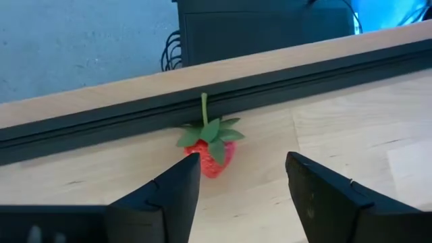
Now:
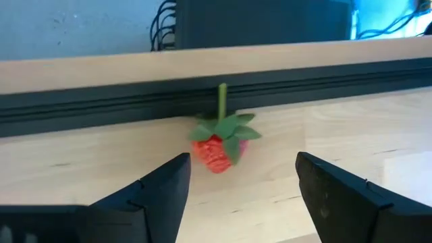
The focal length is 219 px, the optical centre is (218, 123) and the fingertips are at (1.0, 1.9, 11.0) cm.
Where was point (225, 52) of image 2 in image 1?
[211, 66]
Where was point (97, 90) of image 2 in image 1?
[96, 111]
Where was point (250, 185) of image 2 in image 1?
[248, 187]
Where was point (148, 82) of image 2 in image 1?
[139, 100]
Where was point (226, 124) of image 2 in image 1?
[210, 129]
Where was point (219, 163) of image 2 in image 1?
[209, 167]
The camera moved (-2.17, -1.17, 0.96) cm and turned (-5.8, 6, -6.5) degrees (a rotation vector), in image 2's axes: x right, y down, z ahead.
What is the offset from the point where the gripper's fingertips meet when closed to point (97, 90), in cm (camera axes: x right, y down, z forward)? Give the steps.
Match in image 1: (96, 111)
Lens distortion: small
With the camera's turn undone = (96, 111) rotated by (5.8, -6, 6.5) degrees = (66, 71)
Disparity in x = 66 - 97 = -31 px
Pixels from centre = 66 - 218 = -152 px
Depth = (focal length * move right - pixels from centre * move ahead) / disparity = (219 * (-2.17) - (-152) * 0.96) / (-31) = (-475.23 - (-145.92)) / (-31) = -329.31 / (-31) = 10.6 cm
Right of the camera = (x - centre x) * depth / focal length = (97 - 218) * 10.6 / 219 = -5.9 cm
Down from the camera = (y - centre y) * depth / focal length = (90 - 123) * 10.6 / 219 = -1.6 cm
From the fingertips = (right, down, depth) - fingertips = (-5.9, -1.6, 10.6) - (1.0, 1.9, 11.0) = (-6.9, -3.5, -0.4) cm
Is that point where the fingertips would close? no
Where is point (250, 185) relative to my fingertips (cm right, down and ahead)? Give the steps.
Match in image 1: (248, 187)
Lens distortion: small
With the camera's turn undone = (248, 187) rotated by (5.8, -6, 6.5) degrees = (219, 165)
Disparity in x = 219 - 250 = -31 px
Pixels from centre = 219 - 218 = 1 px
Depth = (focal length * move right - pixels from centre * move ahead) / disparity = (219 * (-2.17) - 1 * 0.96) / (-31) = (-475.23 - 0.96) / (-31) = -476.19 / (-31) = 15.4 cm
Right of the camera = (x - centre x) * depth / focal length = (250 - 218) * 15.4 / 219 = 2.3 cm
Down from the camera = (y - centre y) * depth / focal length = (185 - 123) * 15.4 / 219 = 4.4 cm
From the fingertips = (right, down, depth) - fingertips = (2.3, 4.4, 15.4) - (1.0, 1.9, 11.0) = (1.3, 2.5, 4.4) cm
Is that point where the fingertips would close? no
